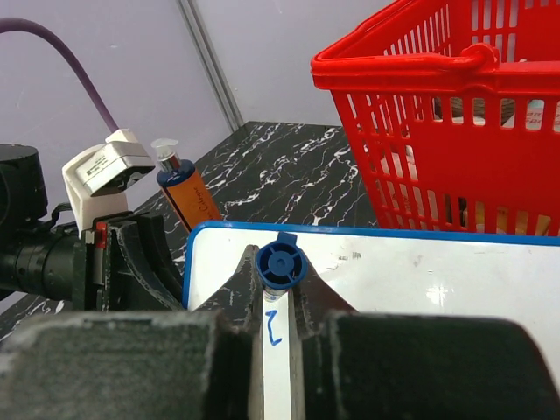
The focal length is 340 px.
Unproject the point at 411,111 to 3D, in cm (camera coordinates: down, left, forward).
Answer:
(-8.4, -10.5, 28.0)

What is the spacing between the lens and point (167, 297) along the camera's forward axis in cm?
26.7

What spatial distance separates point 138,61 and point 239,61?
213 mm

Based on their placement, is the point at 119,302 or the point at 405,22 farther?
the point at 405,22

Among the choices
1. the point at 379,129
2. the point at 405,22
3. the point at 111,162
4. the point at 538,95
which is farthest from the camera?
the point at 405,22

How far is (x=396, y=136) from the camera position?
0.309m

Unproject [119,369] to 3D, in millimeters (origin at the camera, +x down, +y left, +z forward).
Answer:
(16, 16, 34)

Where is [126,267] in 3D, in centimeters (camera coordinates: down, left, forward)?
(4.1, 11.9, 25.9)

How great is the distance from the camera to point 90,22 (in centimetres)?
61.3

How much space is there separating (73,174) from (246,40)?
0.585m

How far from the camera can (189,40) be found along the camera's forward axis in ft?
2.499

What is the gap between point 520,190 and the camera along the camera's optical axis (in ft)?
0.870

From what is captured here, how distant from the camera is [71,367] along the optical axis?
3.4cm

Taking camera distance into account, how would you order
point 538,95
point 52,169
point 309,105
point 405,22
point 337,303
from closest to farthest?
point 337,303 → point 538,95 → point 405,22 → point 52,169 → point 309,105

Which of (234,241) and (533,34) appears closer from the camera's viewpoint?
(234,241)

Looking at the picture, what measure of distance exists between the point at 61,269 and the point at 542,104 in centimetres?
36.3

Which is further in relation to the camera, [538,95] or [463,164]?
[463,164]

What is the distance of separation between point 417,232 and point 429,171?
106 mm

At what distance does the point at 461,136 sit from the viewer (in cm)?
26.6

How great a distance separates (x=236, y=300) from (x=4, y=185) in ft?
0.831

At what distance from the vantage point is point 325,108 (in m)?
0.724

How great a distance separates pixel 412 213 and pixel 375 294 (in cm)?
16.4

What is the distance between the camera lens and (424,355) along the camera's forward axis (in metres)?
0.035
